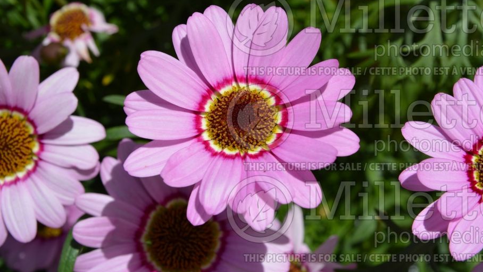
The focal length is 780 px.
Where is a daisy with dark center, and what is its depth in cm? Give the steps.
Position in the image: (240, 113)
Edge pixels: (127, 120), (349, 108)
Size in the image = sqrt((349 - 127)^2 + (120 - 108)^2) = 222 px
Real size ≈ 6.4 cm
Distance = focal length * real size / size in the image = 780 * 6.4 / 222 = 22.5 cm
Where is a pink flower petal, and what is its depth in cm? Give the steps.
Position in the image: (208, 50)
Edge pixels: (193, 14), (223, 84)
Size in the image = sqrt((223 - 193)^2 + (84 - 14)^2) = 76 px
Real size ≈ 2.2 cm
Distance = focal length * real size / size in the image = 780 * 2.2 / 76 = 22.6 cm
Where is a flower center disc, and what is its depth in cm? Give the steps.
Position in the image: (180, 241)
Edge pixels: (148, 222), (213, 262)
Size in the image = sqrt((213 - 148)^2 + (262 - 222)^2) = 76 px
Real size ≈ 2.4 cm
Distance = focal length * real size / size in the image = 780 * 2.4 / 76 = 24.6 cm
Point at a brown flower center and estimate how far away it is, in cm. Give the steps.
Position in the image: (241, 120)
Edge pixels: (206, 127), (278, 112)
Size in the image = sqrt((278 - 206)^2 + (127 - 112)^2) = 74 px
Real size ≈ 2.2 cm
Distance = focal length * real size / size in the image = 780 * 2.2 / 74 = 23.2 cm
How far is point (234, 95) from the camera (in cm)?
23.8
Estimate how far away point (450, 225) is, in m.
0.21
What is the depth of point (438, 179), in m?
0.21
